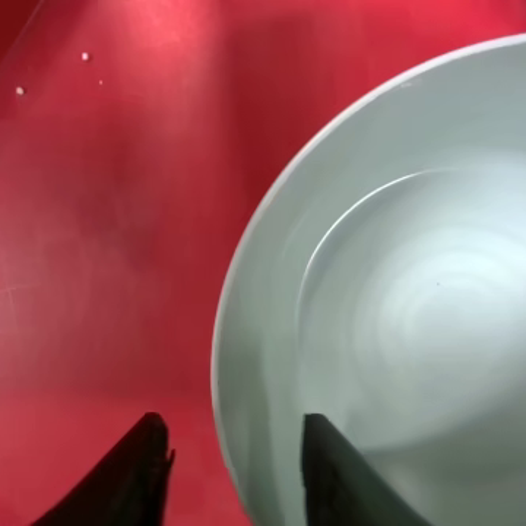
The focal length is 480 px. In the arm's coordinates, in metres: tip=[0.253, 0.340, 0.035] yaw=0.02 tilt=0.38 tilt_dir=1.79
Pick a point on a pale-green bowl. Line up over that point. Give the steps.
Pale-green bowl: at (472, 292)
Going straight down, the gripper lands at: (245, 375)
Gap right in the picture ≈ 0.059 m
Gap up in the picture ≈ 0.026 m
Picture right, in the arm's axes = (cos(yaw), sin(yaw)) = (cos(0.02), sin(0.02)) = (1.000, 0.020)
Picture up, in the arm's axes = (-sin(yaw), cos(yaw)) = (-0.020, 1.000)
Move = gap right · picture right + gap up · picture up = 0.059 · (1.000, 0.020) + 0.026 · (-0.020, 1.000) = (0.058, 0.027) m
Target = tip + move = (0.253, 0.340) + (0.058, 0.027) = (0.311, 0.367) m
Length of the move = √(0.058² + 0.027²) = 0.064 m
Lined up to begin with (within 0.02 m)? 0.064 ≥ 0.02, so no
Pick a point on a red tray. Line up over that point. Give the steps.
Red tray: at (63, 219)
Going straight down, the gripper lands at: (245, 375)
Gap right in the picture ≈ -0.053 m
Gap up in the picture ≈ 0.044 m
Picture right, in the arm's axes = (cos(yaw), sin(yaw)) = (cos(0.02), sin(0.02)) = (1.000, 0.020)
Picture up, in the arm's axes = (-sin(yaw), cos(yaw)) = (-0.020, 1.000)
Move = gap right · picture right + gap up · picture up = -0.053 · (1.000, 0.020) + 0.044 · (-0.020, 1.000) = (-0.054, 0.043) m
Target = tip + move = (0.253, 0.340) + (-0.054, 0.043) = (0.199, 0.383) m
Length of the move = √((-0.054)² + 0.043²) = 0.069 m
Lined up to begin with (within 0.02 m)? 0.069 ≥ 0.02, so no
